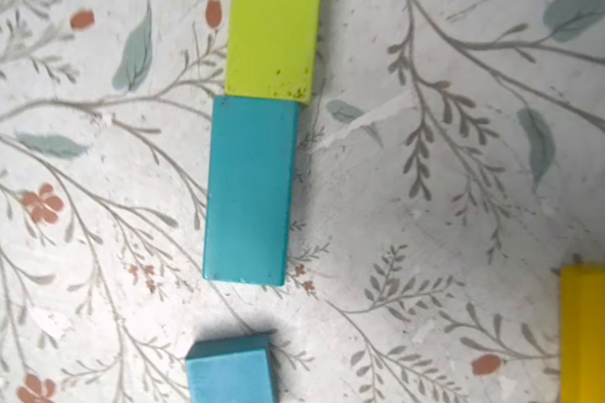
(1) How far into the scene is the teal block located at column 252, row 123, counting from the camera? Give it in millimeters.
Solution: 162 millimeters
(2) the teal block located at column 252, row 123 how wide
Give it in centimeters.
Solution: 2.8 centimeters
